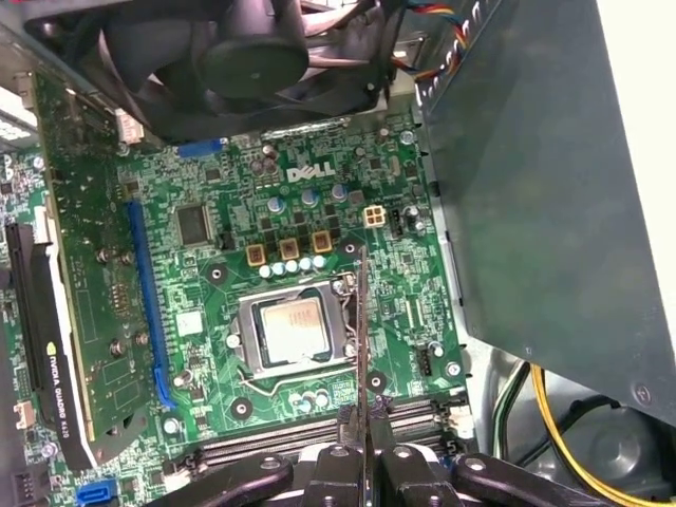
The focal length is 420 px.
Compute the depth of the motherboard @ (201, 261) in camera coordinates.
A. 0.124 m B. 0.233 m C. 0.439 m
B
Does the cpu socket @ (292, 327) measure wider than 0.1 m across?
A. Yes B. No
B
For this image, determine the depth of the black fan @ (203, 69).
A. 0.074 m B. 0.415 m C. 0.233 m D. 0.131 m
D
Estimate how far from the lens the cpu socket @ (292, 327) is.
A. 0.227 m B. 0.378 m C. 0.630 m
A
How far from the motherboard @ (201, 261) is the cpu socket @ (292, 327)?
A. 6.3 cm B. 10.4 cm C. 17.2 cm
A
